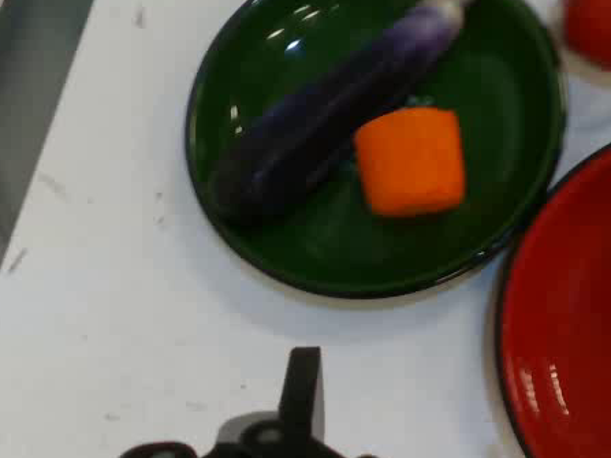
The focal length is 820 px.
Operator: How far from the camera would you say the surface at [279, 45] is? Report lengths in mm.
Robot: 533
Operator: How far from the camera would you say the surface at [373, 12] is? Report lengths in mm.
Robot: 525
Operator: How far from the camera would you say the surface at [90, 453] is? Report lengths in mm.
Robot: 479
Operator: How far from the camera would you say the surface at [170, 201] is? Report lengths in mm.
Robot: 521
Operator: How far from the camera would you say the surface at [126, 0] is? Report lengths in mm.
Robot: 579
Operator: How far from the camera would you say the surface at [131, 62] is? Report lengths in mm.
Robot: 562
